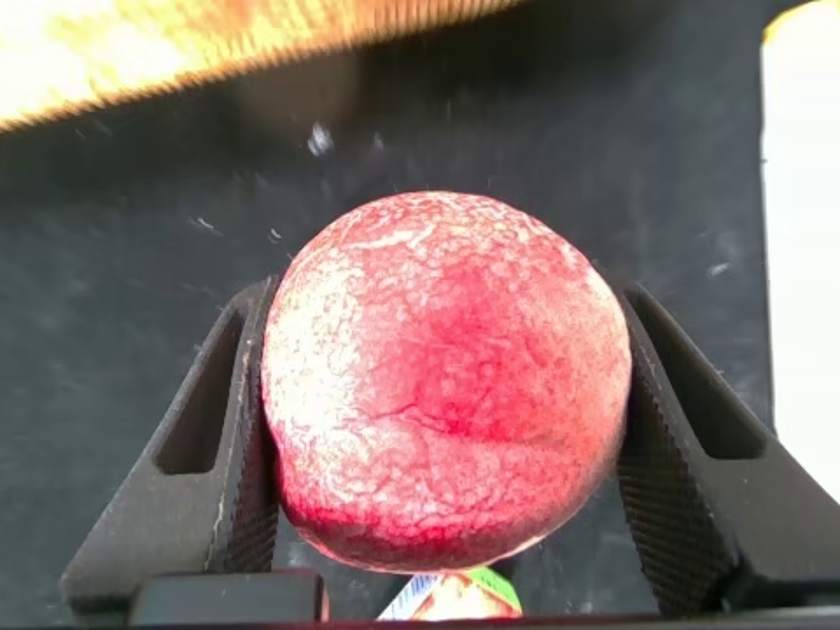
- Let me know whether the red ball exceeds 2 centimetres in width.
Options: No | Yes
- Yes
